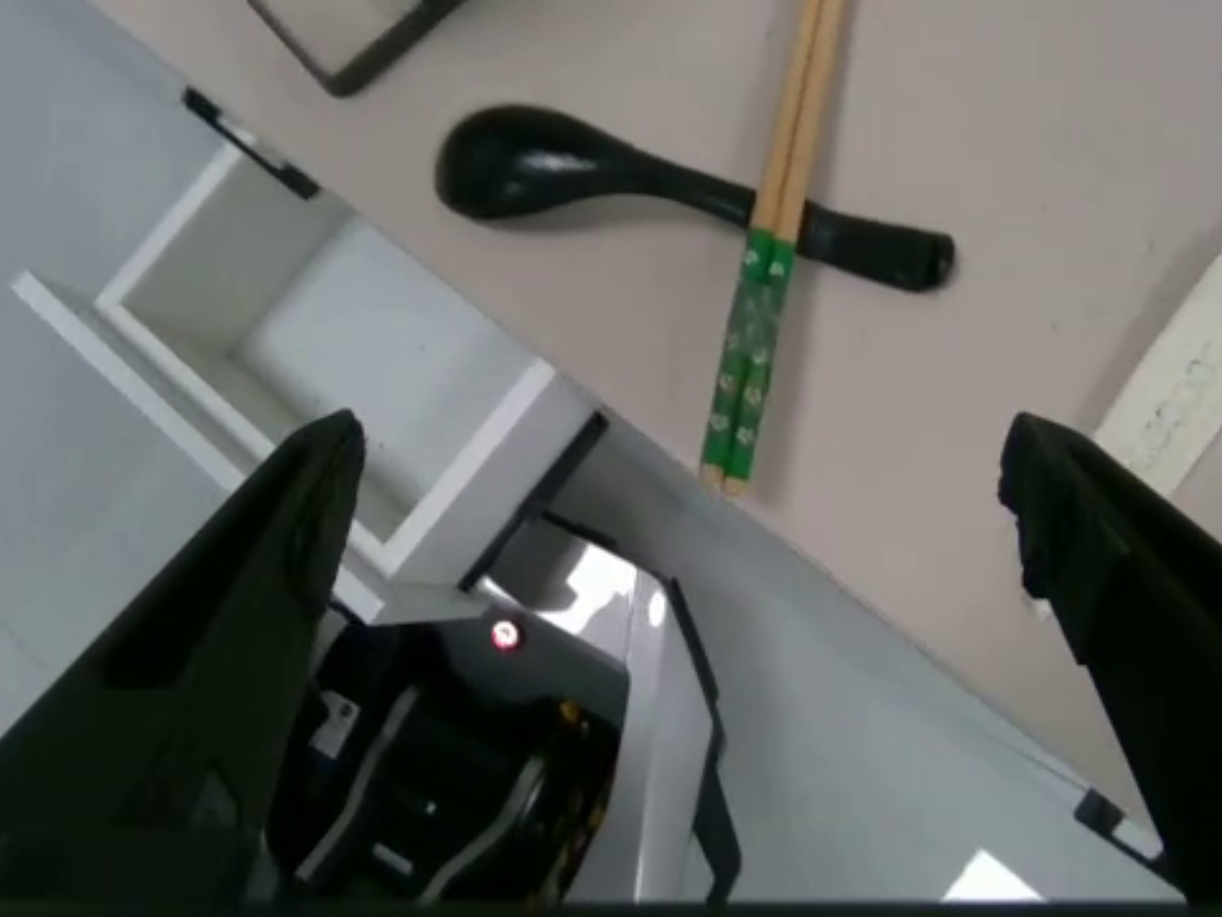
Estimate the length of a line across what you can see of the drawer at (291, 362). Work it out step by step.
Physical span ≈ 34.7 cm
Edge pixels: (140, 245), (500, 525)
Apparent span = sqrt((500 - 140)^2 + (525 - 245)^2) = 456 px
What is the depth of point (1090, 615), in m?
0.101
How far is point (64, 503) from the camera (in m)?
1.198
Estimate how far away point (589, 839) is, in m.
0.809
